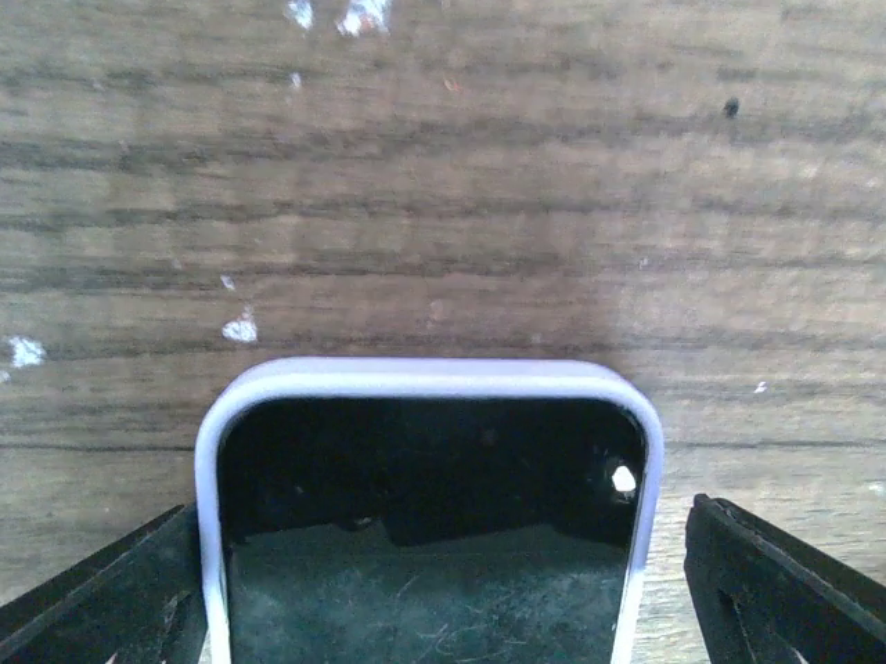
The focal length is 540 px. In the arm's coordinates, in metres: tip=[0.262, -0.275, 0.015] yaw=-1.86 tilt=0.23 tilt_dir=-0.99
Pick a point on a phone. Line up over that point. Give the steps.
Phone: pixel (402, 511)
Going straight down, the gripper lands at: (452, 534)
Offset right in the image ≈ -0.009 m
Offset up in the image ≈ 0.009 m
Image right, in the arm's axes = (cos(yaw), sin(yaw)) = (cos(-1.86), sin(-1.86)) = (-0.285, -0.958)
Image up, in the arm's axes = (-sin(yaw), cos(yaw)) = (0.958, -0.285)
Move = offset right × image right + offset up × image up = -0.009 × (-0.285, -0.958) + 0.009 × (0.958, -0.285) = (0.011, 0.006) m
New position = tip + move = (0.262, -0.275) + (0.011, 0.006) = (0.273, -0.269) m
Length of the move = √(0.011² + 0.006²) = 0.013 m
Lined up already (within 0.02 m)? 0.013 < 0.02, so yes
